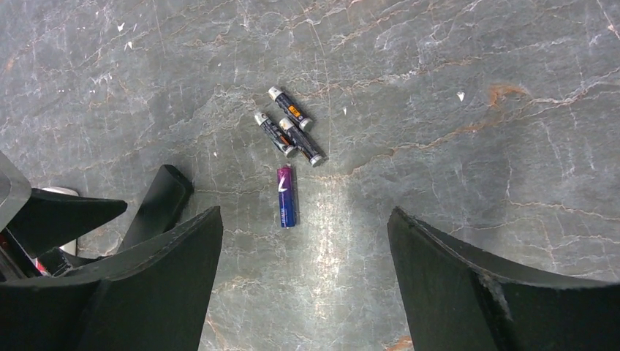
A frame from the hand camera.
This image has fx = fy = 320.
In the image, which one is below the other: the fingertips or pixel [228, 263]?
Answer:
pixel [228, 263]
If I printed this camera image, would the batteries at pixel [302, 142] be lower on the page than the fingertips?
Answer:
no
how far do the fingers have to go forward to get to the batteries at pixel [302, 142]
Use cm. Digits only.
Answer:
7.7
